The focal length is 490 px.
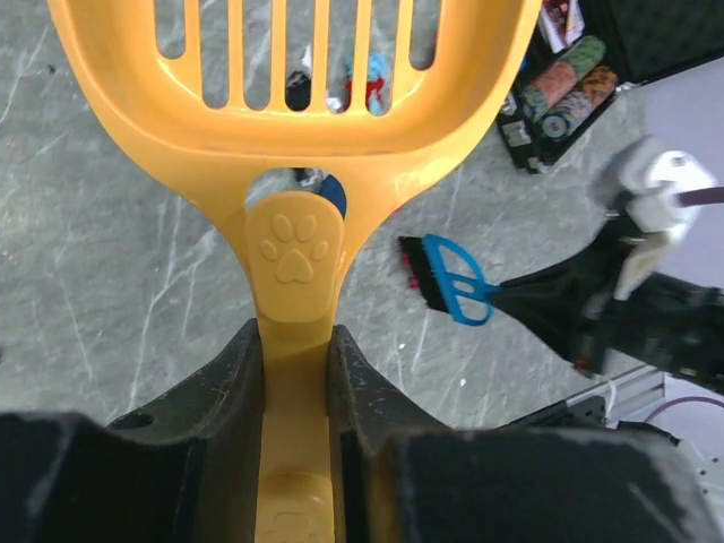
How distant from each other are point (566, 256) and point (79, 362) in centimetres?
59.9

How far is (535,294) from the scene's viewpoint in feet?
1.19

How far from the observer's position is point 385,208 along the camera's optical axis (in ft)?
0.39

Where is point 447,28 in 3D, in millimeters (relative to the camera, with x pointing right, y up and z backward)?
(22, 63, -128)

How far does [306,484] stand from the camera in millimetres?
137

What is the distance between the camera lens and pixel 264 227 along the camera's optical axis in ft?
0.37

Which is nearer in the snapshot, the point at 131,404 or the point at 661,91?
the point at 131,404

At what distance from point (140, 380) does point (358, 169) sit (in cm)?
32.4

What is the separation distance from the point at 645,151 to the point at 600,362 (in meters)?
0.14

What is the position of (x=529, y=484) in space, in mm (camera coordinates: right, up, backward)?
(11, -15, -34)

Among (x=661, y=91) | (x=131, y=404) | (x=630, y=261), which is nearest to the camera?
(x=630, y=261)

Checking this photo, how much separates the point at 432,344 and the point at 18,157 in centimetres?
42.1

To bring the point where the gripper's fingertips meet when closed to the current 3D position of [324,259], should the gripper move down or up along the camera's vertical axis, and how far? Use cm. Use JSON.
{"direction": "up", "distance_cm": 2.1}

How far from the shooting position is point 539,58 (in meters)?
0.60

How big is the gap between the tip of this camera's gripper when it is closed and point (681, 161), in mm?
234

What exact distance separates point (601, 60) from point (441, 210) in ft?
1.04

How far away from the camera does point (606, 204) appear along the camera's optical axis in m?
0.27

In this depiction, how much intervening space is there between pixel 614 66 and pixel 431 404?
1.627 ft

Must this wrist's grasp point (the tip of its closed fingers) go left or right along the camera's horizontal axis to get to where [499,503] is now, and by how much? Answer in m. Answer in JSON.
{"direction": "right", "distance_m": 0.028}

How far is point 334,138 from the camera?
131mm

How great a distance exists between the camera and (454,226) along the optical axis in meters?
0.56

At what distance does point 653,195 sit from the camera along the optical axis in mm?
255

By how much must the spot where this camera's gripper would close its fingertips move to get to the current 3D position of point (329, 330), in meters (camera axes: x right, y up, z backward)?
(0.010, 0.003, 0.023)

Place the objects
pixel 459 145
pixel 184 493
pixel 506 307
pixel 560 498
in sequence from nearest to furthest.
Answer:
pixel 560 498, pixel 184 493, pixel 459 145, pixel 506 307

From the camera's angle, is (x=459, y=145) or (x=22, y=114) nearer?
(x=459, y=145)

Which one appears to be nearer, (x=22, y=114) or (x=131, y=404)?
(x=22, y=114)

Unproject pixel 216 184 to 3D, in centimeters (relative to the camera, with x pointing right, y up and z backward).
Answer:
(-3.4, 2.0, -11.1)
